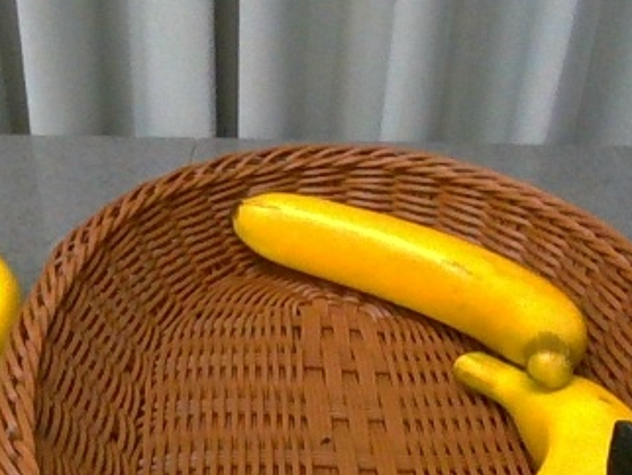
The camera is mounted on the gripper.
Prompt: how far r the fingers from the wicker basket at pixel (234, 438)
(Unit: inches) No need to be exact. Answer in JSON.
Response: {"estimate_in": 9}

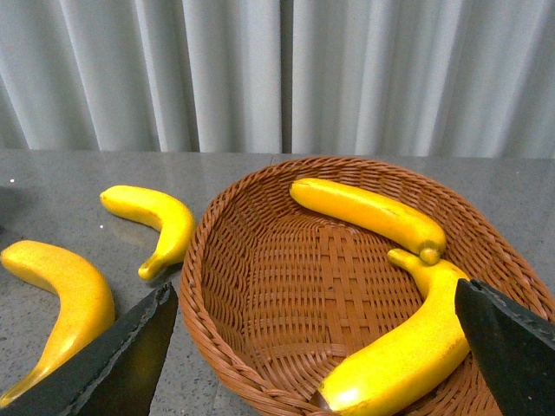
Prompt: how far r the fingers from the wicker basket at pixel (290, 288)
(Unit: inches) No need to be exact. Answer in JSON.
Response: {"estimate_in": 9}

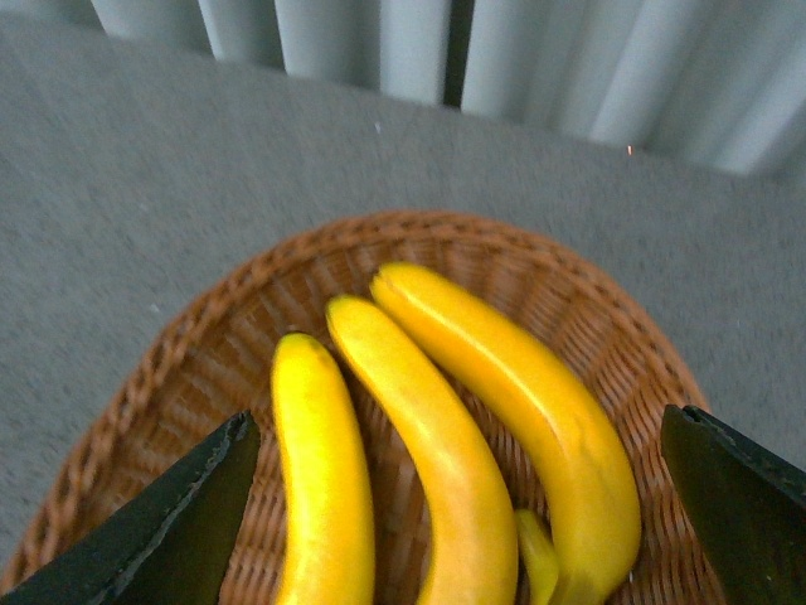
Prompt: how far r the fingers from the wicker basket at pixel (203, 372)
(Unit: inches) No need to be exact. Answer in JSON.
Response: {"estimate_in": 7}

